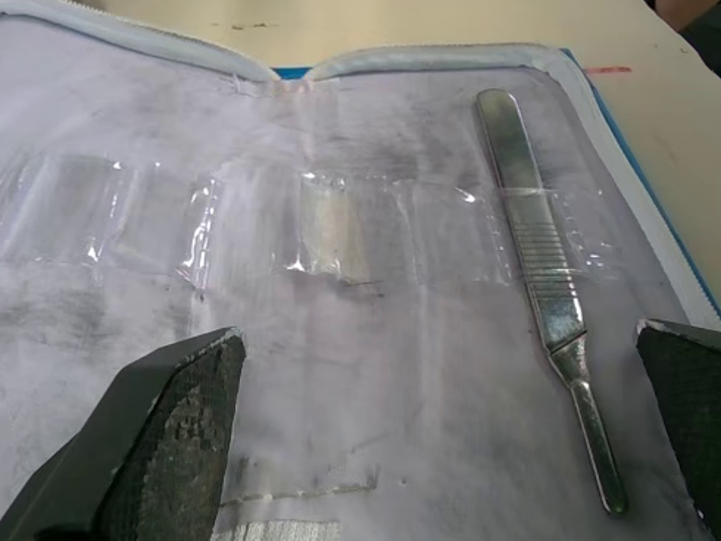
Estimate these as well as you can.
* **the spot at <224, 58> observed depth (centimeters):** 16.4
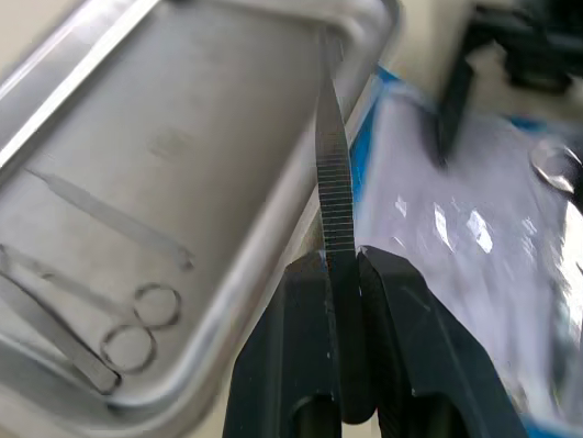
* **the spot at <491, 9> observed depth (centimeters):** 22.0
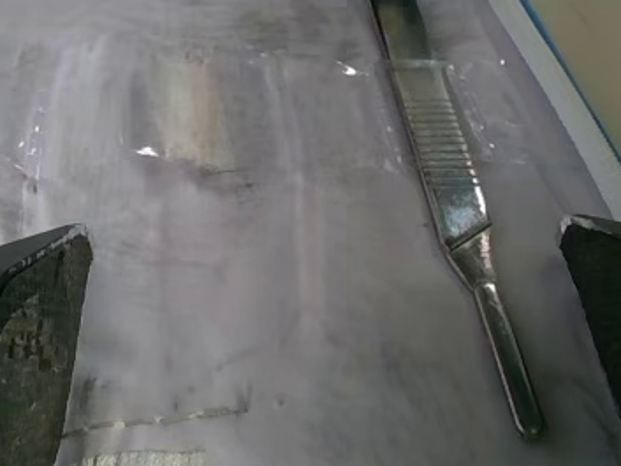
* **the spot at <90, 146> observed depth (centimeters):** 10.8
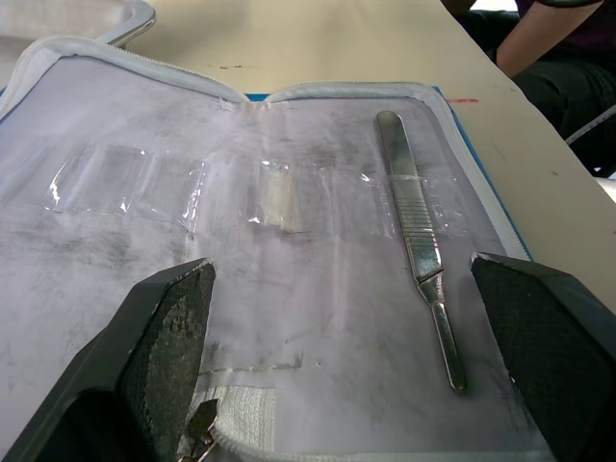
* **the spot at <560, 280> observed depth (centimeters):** 7.4
